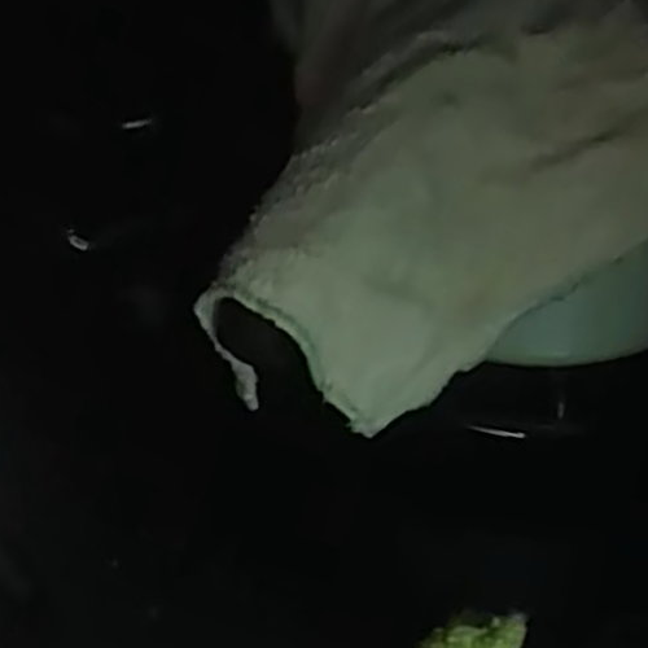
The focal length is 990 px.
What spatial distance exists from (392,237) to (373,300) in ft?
0.073

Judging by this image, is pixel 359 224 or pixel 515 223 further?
pixel 515 223

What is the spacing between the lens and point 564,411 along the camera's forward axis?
511mm

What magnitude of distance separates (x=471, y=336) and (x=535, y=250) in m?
0.040

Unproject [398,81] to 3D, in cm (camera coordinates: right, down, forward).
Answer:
(2.5, -8.2, 34.7)

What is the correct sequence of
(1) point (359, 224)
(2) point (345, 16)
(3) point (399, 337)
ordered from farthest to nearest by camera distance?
(2) point (345, 16)
(3) point (399, 337)
(1) point (359, 224)

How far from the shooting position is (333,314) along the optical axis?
33.6 cm

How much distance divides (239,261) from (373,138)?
6.3 cm

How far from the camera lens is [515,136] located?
1.205ft

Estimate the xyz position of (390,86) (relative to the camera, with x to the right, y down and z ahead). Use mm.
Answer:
(22, -80, 346)

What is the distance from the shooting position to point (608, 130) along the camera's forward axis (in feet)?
1.225

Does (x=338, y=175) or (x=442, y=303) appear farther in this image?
(x=442, y=303)

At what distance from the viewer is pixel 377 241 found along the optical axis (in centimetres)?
34.0

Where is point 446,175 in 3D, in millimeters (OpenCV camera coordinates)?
(43, -52, 360)

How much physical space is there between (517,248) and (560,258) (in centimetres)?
1.7

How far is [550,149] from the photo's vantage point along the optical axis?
37.4 cm

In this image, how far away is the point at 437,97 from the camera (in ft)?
1.141

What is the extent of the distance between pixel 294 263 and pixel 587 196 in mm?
123

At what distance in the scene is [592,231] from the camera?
1.239ft

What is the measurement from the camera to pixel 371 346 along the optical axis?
356 millimetres

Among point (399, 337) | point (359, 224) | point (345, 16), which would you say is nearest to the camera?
point (359, 224)

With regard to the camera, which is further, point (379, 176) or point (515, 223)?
point (515, 223)

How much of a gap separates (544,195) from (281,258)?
11.3 cm
